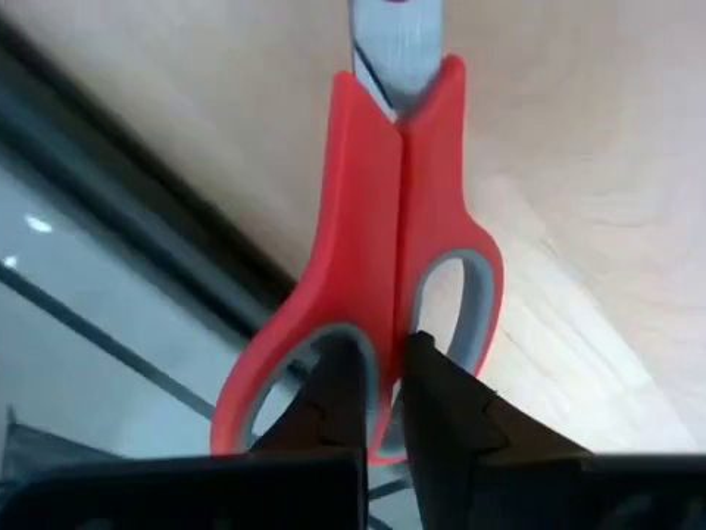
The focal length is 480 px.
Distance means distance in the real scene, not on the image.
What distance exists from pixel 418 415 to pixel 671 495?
48 millimetres

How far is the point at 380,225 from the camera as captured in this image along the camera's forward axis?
0.293 ft

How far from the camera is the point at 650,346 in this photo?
5.75 inches

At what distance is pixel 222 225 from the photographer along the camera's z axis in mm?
122

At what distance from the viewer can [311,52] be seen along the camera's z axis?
0.319ft

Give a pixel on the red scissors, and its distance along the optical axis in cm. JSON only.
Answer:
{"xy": [386, 251], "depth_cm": 9.2}

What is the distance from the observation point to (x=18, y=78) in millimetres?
99

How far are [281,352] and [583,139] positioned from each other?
81 millimetres

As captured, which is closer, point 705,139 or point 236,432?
point 236,432

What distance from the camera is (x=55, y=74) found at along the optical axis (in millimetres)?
100

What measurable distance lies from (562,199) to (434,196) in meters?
0.04

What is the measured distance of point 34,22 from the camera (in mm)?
94

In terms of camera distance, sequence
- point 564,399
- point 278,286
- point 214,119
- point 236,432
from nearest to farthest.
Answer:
point 236,432 → point 214,119 → point 278,286 → point 564,399

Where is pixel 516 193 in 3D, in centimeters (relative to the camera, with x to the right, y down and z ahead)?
(3.9, -1.7, 11.6)

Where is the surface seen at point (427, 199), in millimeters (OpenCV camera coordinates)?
(15, -13, 95)

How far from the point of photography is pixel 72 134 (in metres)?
0.11

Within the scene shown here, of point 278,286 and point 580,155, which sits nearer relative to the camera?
point 580,155

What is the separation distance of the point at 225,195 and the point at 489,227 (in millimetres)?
66
